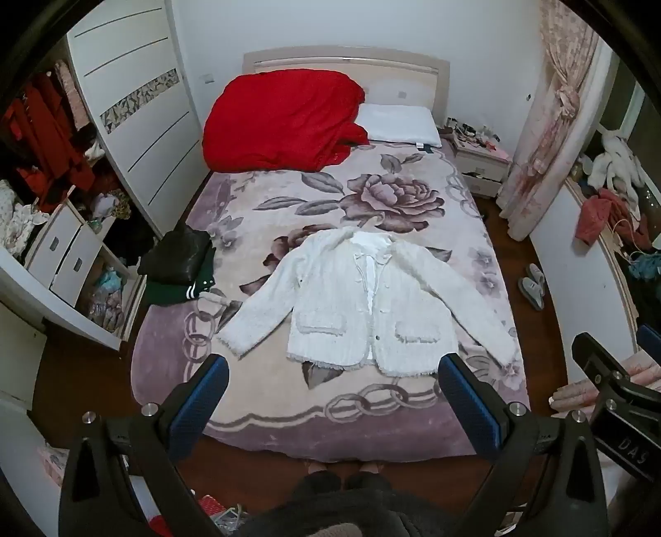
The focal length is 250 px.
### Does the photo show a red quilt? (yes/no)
Yes

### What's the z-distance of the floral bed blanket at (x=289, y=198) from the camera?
1053 millimeters

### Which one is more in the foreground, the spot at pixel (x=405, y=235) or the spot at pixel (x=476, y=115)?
The spot at pixel (x=405, y=235)

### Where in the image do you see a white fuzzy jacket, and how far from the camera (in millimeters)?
(x=355, y=302), 771 millimeters

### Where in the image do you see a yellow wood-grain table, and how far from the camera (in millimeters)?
Not found

